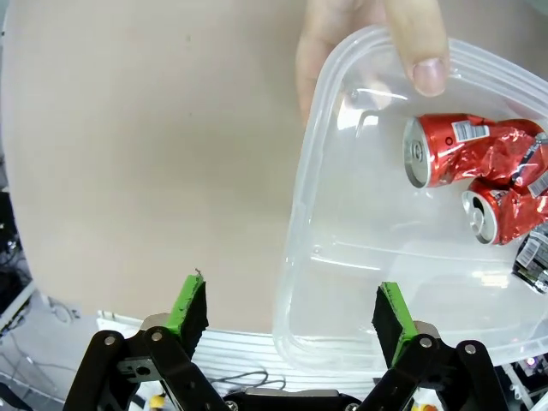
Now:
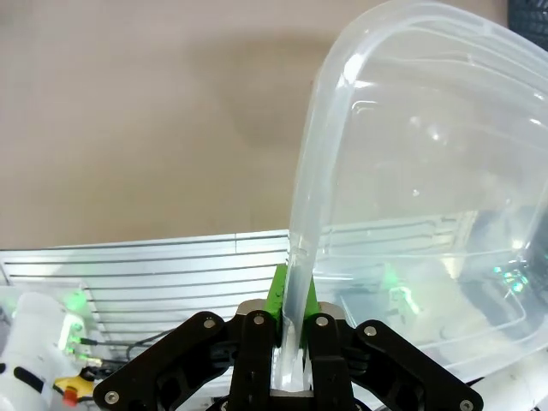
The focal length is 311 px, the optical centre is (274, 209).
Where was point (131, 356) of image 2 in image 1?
hidden
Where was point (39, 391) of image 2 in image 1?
[142, 407]
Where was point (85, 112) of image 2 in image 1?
[253, 263]
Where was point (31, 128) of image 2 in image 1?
[207, 261]
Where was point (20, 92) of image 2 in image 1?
[202, 237]
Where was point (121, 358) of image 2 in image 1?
hidden
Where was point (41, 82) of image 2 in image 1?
[222, 236]
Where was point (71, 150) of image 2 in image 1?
[237, 281]
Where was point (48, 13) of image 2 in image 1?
[232, 190]
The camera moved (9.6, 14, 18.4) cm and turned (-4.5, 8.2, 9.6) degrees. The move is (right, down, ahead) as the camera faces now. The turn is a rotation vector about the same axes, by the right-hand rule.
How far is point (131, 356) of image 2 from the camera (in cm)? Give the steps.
In image 1: hidden, so can't triangulate
Estimated depth ≈ 58.1 cm
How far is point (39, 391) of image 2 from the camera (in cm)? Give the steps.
In image 1: (142, 407)
Lens distortion: too large to triangulate
Estimated depth ≈ 32.9 cm
